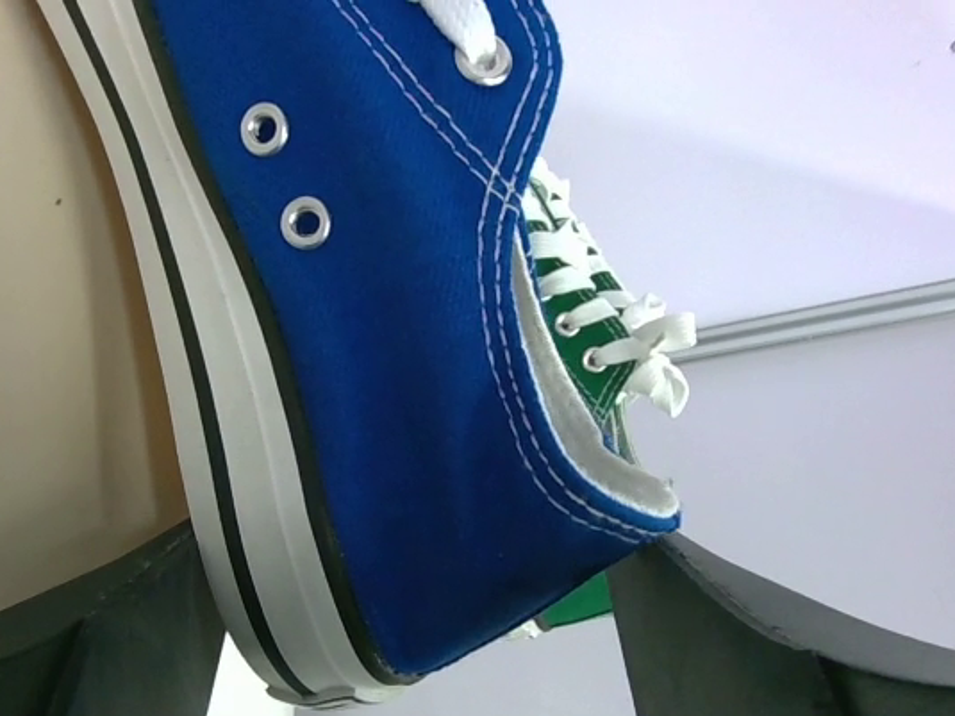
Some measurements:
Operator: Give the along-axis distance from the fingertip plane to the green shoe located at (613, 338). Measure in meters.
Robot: 0.117
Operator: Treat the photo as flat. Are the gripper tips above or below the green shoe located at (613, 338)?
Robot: below
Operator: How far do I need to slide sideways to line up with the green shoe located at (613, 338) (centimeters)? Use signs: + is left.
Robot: -7.4
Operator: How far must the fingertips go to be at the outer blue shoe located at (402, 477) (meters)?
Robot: 0.043
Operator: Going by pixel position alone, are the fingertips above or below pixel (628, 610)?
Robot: above
